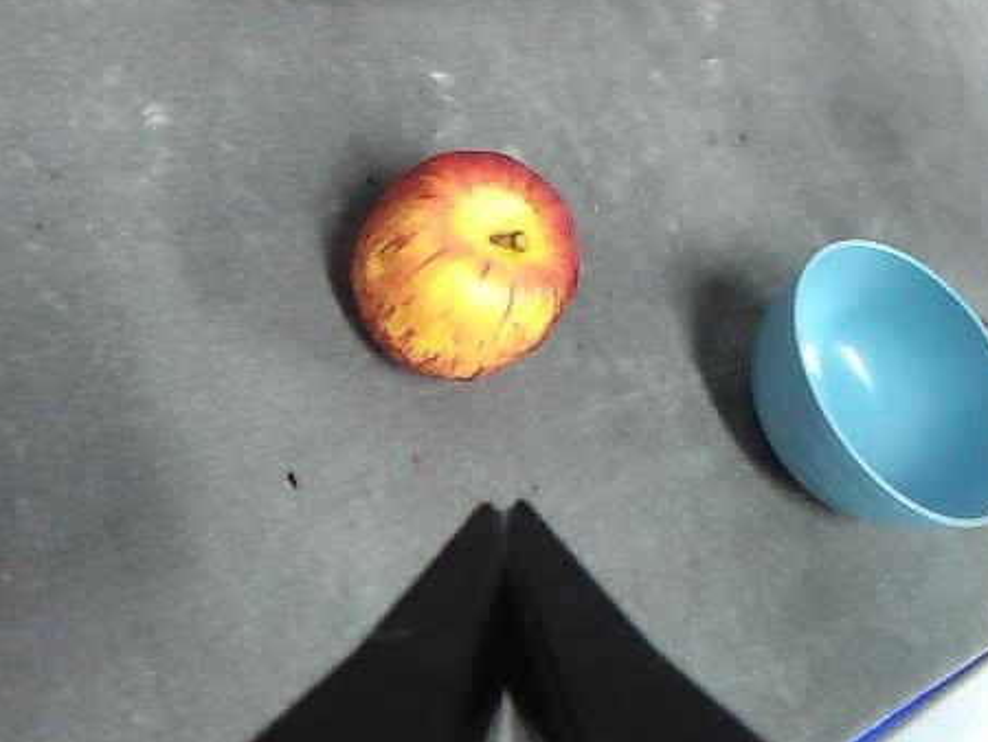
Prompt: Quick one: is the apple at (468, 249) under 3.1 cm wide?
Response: No

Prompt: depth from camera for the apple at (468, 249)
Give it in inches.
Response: 12.1 in

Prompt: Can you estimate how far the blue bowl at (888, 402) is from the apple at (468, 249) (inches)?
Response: 9.5 in

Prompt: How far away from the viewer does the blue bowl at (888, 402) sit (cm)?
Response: 45.0 cm

